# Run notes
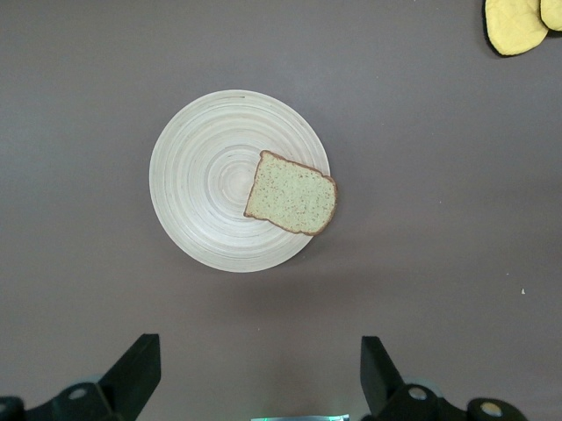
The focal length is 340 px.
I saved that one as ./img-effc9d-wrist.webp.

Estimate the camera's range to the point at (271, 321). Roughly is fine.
Looks like 63 centimetres.
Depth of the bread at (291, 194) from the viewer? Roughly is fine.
It's about 55 centimetres away.
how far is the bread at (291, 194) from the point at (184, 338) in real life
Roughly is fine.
About 35 centimetres, straight-line.
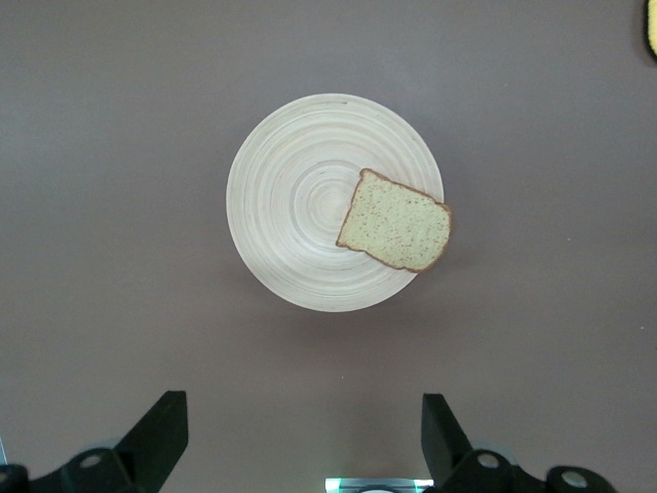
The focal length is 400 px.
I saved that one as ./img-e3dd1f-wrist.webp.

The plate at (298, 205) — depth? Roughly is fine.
Its depth is about 58 centimetres.
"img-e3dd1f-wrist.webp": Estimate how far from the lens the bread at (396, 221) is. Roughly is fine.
The depth is 54 centimetres.
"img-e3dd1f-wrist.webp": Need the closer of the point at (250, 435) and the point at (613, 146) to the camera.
The point at (613, 146), it seems.
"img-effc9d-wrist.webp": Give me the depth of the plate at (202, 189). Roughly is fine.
The plate at (202, 189) sits about 59 centimetres away.
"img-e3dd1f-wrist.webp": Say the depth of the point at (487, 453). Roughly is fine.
Depth: 10 centimetres.
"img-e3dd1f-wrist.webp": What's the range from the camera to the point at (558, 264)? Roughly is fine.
Roughly 58 centimetres.
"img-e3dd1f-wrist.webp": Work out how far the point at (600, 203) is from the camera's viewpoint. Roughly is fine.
Around 55 centimetres.
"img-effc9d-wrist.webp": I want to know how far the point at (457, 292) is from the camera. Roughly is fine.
Roughly 61 centimetres.
